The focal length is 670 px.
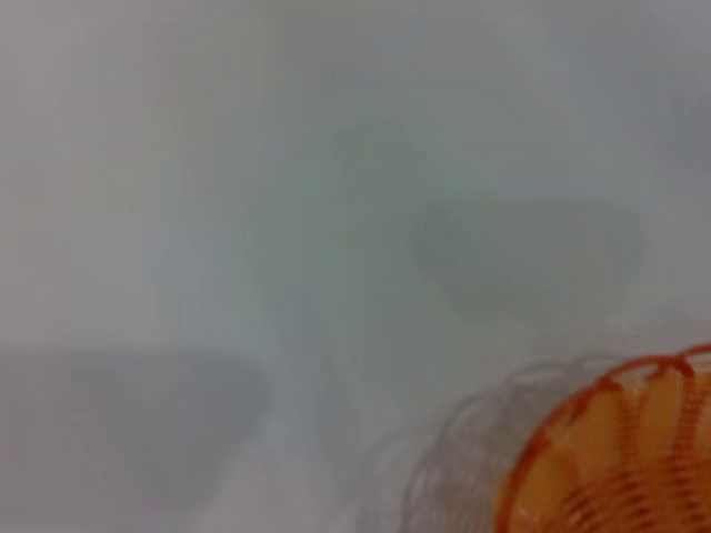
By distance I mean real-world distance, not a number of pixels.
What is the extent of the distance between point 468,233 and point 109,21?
17.0 centimetres

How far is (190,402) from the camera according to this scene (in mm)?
220

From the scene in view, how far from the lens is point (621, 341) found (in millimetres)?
279

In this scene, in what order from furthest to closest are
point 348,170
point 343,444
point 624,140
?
point 624,140 → point 348,170 → point 343,444

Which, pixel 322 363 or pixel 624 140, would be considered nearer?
pixel 322 363

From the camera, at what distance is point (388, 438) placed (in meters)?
0.23

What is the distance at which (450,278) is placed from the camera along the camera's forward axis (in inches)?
10.60

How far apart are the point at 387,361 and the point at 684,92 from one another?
0.24 m

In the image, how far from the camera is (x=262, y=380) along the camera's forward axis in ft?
0.75

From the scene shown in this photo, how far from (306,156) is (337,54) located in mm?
59

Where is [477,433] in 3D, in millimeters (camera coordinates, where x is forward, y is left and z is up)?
(243, -46, -59)

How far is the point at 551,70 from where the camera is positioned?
1.116 ft

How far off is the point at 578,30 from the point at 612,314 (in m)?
0.16

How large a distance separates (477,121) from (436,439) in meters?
0.15

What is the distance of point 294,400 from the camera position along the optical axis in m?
0.23

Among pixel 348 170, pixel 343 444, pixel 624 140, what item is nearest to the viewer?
pixel 343 444

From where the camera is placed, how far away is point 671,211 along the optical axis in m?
0.32

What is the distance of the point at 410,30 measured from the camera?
12.78 inches

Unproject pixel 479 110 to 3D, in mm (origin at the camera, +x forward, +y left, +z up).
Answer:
(314, -61, 74)

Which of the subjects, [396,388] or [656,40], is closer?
[396,388]

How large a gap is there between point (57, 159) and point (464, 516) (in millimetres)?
189

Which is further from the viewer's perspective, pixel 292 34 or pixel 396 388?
pixel 292 34

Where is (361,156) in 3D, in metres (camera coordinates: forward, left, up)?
(0.283, -0.006, 0.048)
